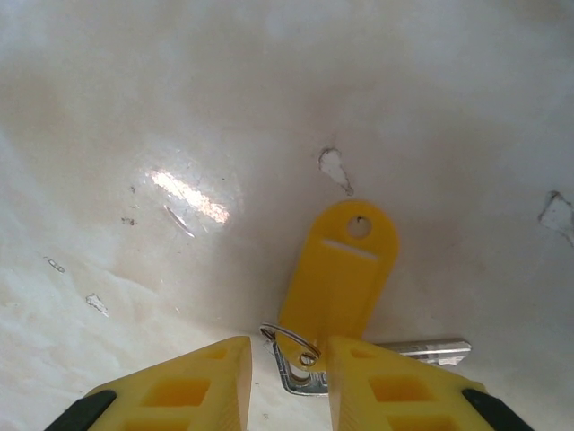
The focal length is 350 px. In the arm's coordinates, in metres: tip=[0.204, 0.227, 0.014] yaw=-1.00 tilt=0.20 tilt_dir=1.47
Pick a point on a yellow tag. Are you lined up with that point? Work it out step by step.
Yellow tag: pixel (340, 270)
Going straight down, the gripper lands at: (291, 344)
Offset right in the image: about 0.012 m
Offset up in the image: about 0.022 m
Image right, in the arm's axes = (cos(yaw), sin(yaw)) = (cos(-1.00), sin(-1.00)) = (0.540, -0.841)
Image up, in the arm's axes = (-sin(yaw), cos(yaw)) = (0.841, 0.540)
Move = offset right * image right + offset up * image up = 0.012 * (0.540, -0.841) + 0.022 * (0.841, 0.540) = (0.025, 0.002) m
Target = tip + move = (0.204, 0.227) + (0.025, 0.002) = (0.229, 0.229) m
Distance to move = sqrt(0.025^2 + 0.002^2) = 0.025 m
Lined up (within 0.02 m)? 0.025 >= 0.02, so no
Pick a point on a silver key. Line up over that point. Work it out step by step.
Silver key: pixel (421, 348)
Going straight down, the gripper lands at: (291, 344)
Offset right in the image: about 0.035 m
Offset up in the image: about -0.001 m
Image right, in the arm's axes = (cos(yaw), sin(yaw)) = (cos(-1.00), sin(-1.00)) = (0.540, -0.841)
Image up, in the arm's axes = (-sin(yaw), cos(yaw)) = (0.841, 0.540)
Move = offset right * image right + offset up * image up = 0.035 * (0.540, -0.841) + (-0.001) * (0.841, 0.540) = (0.018, -0.030) m
Target = tip + move = (0.204, 0.227) + (0.018, -0.030) = (0.222, 0.197) m
Distance to move = sqrt(0.018^2 + (-0.030)^2) = 0.035 m
Lined up to begin with (within 0.02 m)? 0.035 >= 0.02, so no
